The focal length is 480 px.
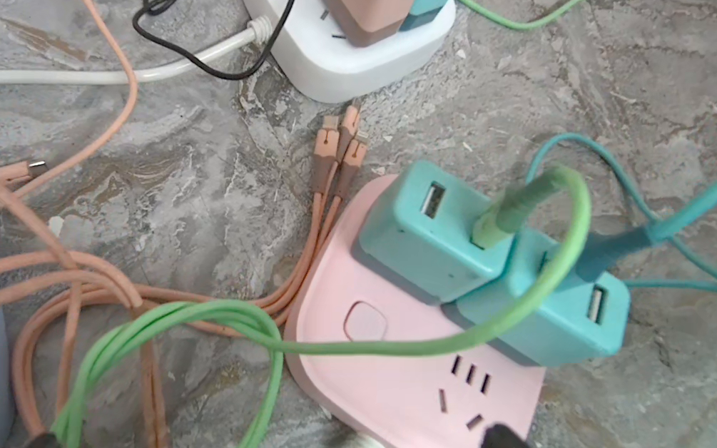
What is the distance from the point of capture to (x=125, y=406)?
0.606 ft

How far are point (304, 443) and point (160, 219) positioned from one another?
0.11 m

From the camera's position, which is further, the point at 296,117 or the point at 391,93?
the point at 391,93

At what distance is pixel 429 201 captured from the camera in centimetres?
16.8

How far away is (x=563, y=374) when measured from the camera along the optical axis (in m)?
0.25

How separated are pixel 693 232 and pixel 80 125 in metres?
0.33

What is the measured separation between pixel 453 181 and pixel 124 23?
0.19 metres

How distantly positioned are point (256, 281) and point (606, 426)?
170 millimetres

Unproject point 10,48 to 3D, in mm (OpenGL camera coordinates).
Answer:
(-174, 82, -208)

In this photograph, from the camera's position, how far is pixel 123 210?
20.5cm

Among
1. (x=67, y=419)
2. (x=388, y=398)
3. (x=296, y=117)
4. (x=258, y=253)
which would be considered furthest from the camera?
(x=296, y=117)

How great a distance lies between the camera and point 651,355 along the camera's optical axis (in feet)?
0.88

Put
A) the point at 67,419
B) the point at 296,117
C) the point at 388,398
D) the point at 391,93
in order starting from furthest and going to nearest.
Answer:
the point at 391,93, the point at 296,117, the point at 388,398, the point at 67,419

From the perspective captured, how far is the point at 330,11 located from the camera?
0.760ft

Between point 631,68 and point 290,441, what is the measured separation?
29.4 centimetres

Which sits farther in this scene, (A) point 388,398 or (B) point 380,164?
(B) point 380,164

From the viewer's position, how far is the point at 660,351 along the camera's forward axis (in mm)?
272

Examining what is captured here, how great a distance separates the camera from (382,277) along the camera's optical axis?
0.20 metres

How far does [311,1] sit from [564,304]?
0.552 ft

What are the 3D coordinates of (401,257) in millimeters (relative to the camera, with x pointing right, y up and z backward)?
(13, -10, -177)

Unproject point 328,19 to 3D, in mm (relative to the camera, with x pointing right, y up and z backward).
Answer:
(-16, 96, -234)

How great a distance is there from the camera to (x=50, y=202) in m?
0.20
